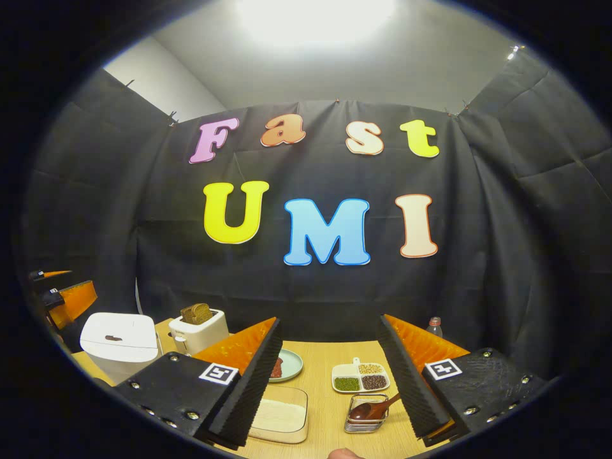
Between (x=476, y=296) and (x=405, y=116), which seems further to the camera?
(x=405, y=116)

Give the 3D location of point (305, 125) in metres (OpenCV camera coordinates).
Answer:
(-0.015, -0.624, 0.953)

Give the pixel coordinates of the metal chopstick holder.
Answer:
(363, 424)

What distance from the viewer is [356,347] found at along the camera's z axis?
0.623 meters

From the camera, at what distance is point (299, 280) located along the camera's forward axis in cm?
79.6

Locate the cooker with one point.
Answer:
(120, 344)

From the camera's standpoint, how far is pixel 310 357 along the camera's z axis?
0.564 m

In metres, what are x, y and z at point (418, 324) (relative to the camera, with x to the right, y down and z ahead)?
(0.469, 0.463, 0.684)

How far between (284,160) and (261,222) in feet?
1.148

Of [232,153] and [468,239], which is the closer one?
[468,239]

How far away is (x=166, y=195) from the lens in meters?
0.889

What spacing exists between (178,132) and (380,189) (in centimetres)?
126.4

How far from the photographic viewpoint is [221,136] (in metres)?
0.936

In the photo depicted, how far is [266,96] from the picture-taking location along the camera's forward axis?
218.3 cm

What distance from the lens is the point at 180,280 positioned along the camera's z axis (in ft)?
2.726

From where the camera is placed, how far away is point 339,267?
788 mm

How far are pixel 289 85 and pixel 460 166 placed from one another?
7.511ft

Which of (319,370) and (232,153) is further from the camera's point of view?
(232,153)

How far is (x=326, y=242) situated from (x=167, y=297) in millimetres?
869

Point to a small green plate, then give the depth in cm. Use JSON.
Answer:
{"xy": [287, 365], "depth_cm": 50.6}
